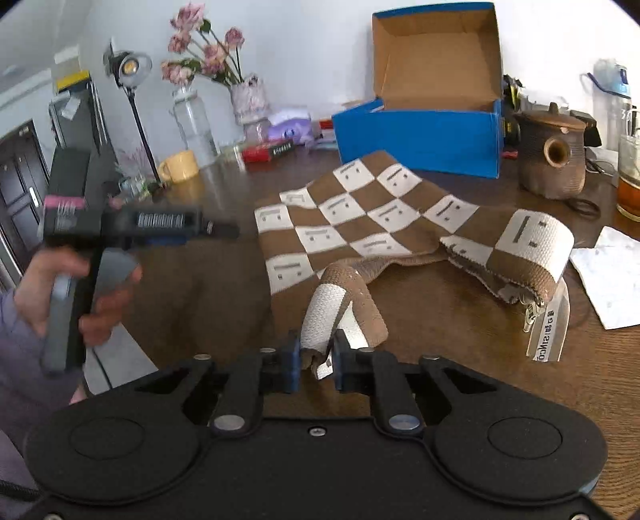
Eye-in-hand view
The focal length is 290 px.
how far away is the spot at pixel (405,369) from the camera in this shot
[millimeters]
Estimated at 84 millimeters.

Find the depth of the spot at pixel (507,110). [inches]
Around 18 inches.

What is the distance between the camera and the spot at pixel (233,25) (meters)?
I'd say 0.83 meters.

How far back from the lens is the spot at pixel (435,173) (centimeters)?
The spot at pixel (435,173) sits about 45 centimeters away.

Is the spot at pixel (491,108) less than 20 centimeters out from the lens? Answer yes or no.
No

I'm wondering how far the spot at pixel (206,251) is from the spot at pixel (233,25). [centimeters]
~100 centimeters

